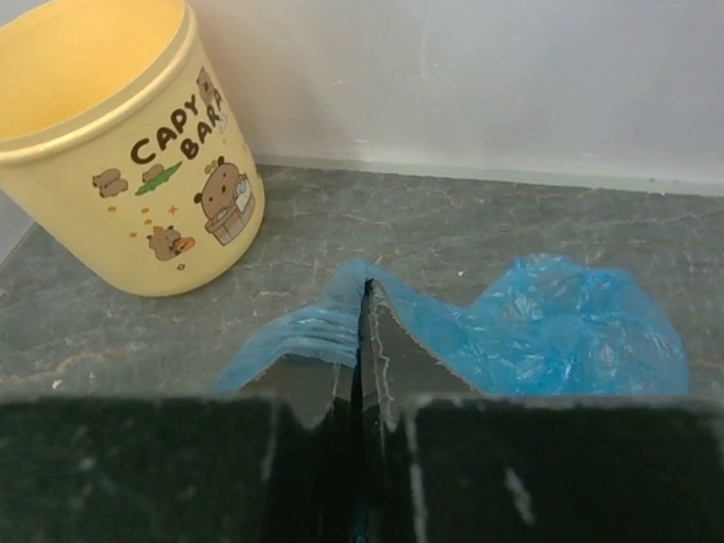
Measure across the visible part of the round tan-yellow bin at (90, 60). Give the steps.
True size ≈ 30.5 cm
Edges: (38, 8), (155, 295)
Size in the image = √((155 − 38)² + (295 − 8)²) = 310 px
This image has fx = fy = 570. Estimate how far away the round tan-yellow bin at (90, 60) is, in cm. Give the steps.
Depth = focal length × true size ÷ size in the image = 570 × 30.5 ÷ 310 = 56.1 cm
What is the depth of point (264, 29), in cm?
59.2
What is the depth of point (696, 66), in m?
0.481
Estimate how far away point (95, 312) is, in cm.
62.2
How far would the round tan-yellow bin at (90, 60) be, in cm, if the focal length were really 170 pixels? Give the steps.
Depth = focal length × true size ÷ size in the image = 170 × 30.5 ÷ 310 = 16.7 cm
